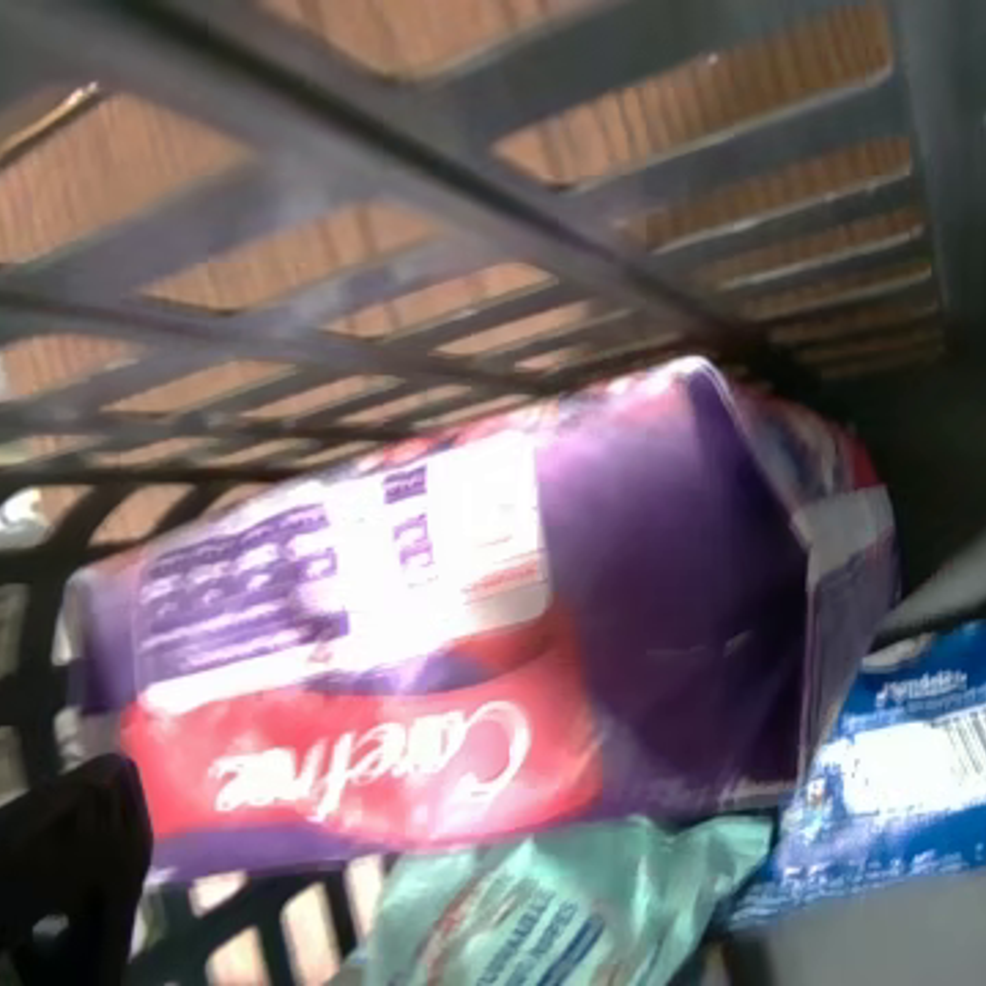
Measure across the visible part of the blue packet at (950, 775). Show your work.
True span ≈ 4.8 cm
Edge pixels: (910, 641), (977, 865)
Span in pixels = √((977 - 910)² + (865 - 641)²) = 234 px
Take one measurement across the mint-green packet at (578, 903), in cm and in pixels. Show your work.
True span ≈ 7.6 cm
Edge pixels: (380, 909), (719, 900)
Span in pixels = √((719 - 380)² + (909 - 900)²) = 339 px
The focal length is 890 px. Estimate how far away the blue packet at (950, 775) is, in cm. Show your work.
Distance = focal length · true span / span in pixels = 890 · 4.8 / 234 = 18.3 cm
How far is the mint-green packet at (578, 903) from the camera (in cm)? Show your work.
Distance = focal length · true span / span in pixels = 890 · 7.6 / 339 = 20.0 cm
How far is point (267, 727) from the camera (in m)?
0.13
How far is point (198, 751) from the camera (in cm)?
13.5
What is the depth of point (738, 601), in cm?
10.5
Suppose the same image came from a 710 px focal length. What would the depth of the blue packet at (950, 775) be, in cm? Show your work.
Distance = focal length · true span / span in pixels = 710 · 4.8 / 234 = 14.6 cm
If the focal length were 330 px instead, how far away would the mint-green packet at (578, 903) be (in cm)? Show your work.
Distance = focal length · true span / span in pixels = 330 · 7.6 / 339 = 7.4 cm
